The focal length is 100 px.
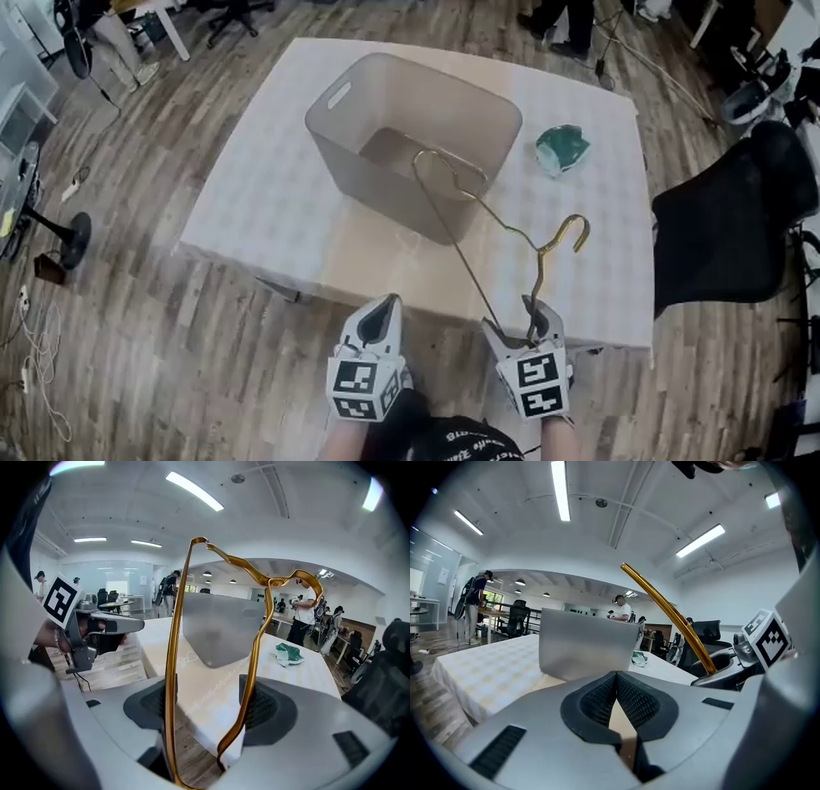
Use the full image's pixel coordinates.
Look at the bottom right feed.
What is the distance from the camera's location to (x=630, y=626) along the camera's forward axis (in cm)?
28.8

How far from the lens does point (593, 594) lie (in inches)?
203.08

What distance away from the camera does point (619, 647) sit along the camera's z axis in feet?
0.96

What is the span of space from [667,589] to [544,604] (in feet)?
19.83

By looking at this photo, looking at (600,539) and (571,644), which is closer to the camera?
(571,644)

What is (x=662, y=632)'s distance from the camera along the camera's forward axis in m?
4.29

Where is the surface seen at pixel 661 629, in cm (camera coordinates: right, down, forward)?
(229.4, 22.6, 465.0)

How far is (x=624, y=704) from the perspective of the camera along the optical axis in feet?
0.29

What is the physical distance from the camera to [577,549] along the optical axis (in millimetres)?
2669

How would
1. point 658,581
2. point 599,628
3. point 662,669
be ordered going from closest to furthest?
1. point 599,628
2. point 662,669
3. point 658,581

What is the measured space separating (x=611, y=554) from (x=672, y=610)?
3.68m

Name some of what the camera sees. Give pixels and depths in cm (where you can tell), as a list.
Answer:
- grey bin [586, 648]: 29.6 cm
- hanger [669, 612]

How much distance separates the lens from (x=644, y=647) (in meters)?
5.03

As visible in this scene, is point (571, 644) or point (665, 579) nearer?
point (571, 644)

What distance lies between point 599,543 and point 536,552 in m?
2.28

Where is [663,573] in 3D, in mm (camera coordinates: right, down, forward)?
(1975, -2064, 3456)

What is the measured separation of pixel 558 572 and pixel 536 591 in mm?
2982

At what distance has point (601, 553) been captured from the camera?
2.87 meters
